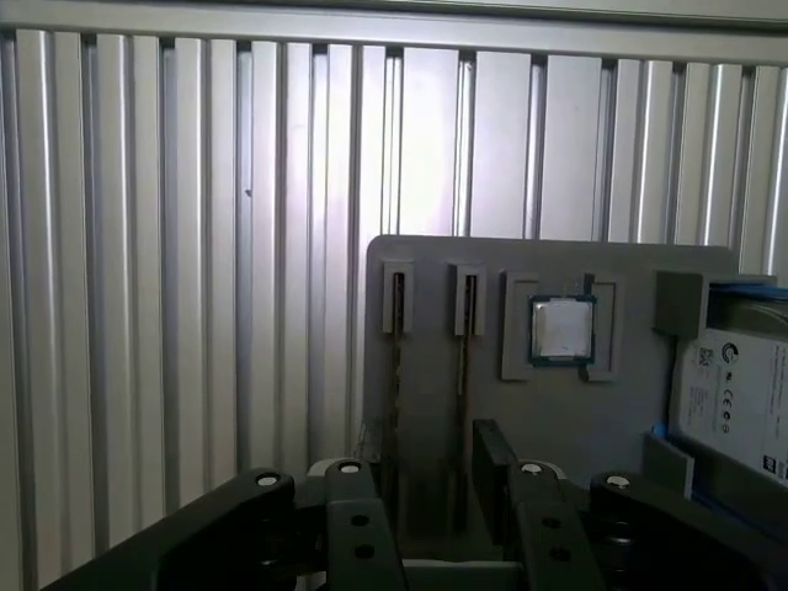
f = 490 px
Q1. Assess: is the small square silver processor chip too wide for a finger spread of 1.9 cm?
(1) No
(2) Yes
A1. 2

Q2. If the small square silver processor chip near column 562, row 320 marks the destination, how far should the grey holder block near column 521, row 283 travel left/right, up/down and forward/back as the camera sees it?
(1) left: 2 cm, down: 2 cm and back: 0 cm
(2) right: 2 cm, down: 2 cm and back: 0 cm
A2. 2

